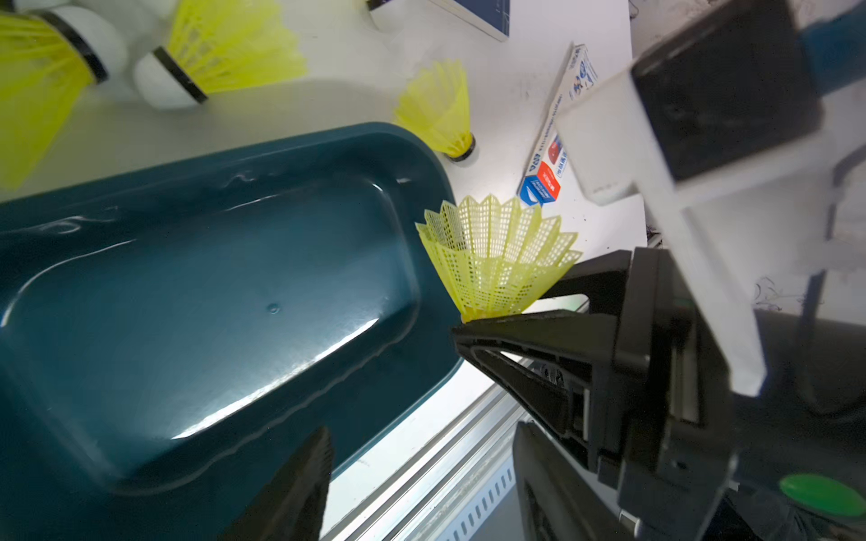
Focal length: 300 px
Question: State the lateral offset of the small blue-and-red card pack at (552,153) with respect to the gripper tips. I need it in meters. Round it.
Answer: For the fingers to line up with the small blue-and-red card pack at (552,153), the hand should shift 0.14 meters to the right.

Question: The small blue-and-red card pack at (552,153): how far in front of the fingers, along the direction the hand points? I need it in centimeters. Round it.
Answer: The along-axis distance from the fingertips to the small blue-and-red card pack at (552,153) works out to 30 centimeters.

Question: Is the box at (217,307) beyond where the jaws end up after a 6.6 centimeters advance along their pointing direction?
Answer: yes

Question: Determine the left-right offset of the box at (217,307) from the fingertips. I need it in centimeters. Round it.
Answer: The left/right gap between the gripper fingers and the box at (217,307) measures 13 centimeters to the left.

